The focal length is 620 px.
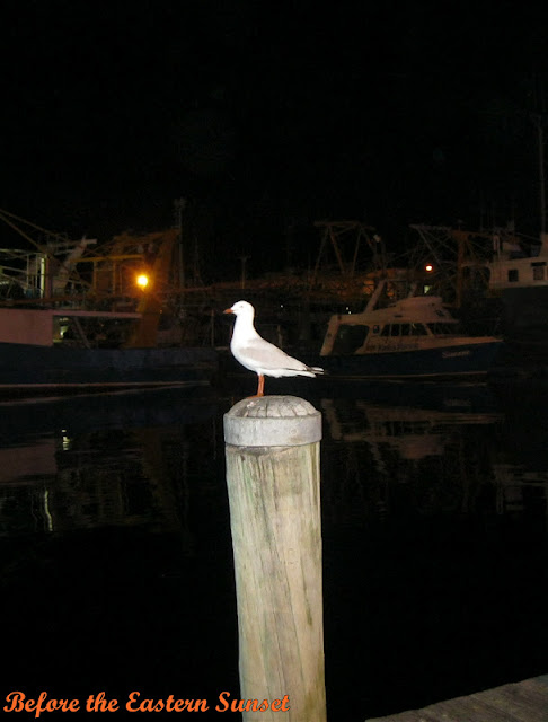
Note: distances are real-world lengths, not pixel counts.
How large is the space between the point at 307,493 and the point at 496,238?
40.6 meters

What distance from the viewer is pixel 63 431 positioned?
16359 mm

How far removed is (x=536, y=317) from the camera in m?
34.5

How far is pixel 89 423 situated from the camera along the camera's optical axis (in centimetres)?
1808

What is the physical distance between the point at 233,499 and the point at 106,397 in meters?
25.7

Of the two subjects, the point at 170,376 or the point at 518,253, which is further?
the point at 518,253

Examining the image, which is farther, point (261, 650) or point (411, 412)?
point (411, 412)

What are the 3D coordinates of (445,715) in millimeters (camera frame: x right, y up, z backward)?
(773, -1594, -2809)

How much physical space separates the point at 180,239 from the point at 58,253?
13.0 metres

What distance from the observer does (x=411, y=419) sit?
1773cm

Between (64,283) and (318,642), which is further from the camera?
(64,283)

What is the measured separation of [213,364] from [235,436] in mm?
31324

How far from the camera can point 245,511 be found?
2.73 metres

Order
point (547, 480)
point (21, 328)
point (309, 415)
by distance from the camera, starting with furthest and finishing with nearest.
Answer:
1. point (21, 328)
2. point (547, 480)
3. point (309, 415)

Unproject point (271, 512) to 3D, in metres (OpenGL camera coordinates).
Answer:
(-0.01, -0.65, -2.69)

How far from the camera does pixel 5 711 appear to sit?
401cm

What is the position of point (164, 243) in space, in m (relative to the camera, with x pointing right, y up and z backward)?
(-6.41, 6.87, -36.41)

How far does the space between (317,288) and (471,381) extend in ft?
86.7

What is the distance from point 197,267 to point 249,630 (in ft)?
204

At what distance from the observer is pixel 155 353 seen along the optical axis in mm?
31125

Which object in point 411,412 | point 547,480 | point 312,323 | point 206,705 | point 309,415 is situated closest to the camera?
point 309,415

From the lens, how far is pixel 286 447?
2674 mm

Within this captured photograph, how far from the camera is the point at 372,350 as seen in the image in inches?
1405
